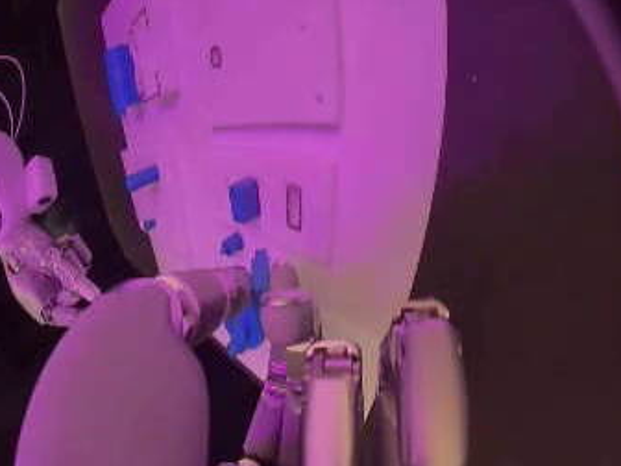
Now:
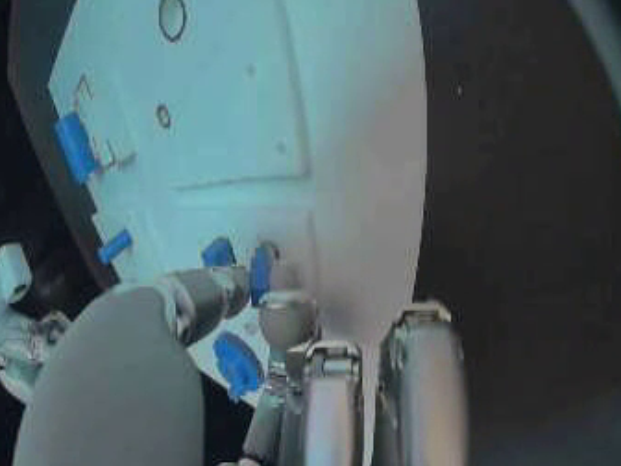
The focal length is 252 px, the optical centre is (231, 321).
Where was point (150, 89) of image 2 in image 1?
[207, 31]
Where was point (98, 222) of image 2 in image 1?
[126, 159]
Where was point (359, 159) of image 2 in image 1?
[386, 123]
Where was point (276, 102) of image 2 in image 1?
[320, 60]
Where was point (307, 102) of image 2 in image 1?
[348, 66]
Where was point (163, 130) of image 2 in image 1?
[212, 69]
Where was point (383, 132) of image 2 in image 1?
[410, 103]
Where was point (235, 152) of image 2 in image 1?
[277, 98]
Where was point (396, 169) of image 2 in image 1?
[417, 137]
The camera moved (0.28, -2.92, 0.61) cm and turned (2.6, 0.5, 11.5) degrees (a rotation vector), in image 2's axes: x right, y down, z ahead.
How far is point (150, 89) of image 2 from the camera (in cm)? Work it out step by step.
In image 1: (207, 31)
Lens distortion: too large to triangulate
Depth by eye ≈ 13.1 cm
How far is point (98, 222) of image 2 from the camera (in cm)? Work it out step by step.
In image 1: (126, 159)
Lens distortion: too large to triangulate
Depth by eye ≈ 32.7 cm
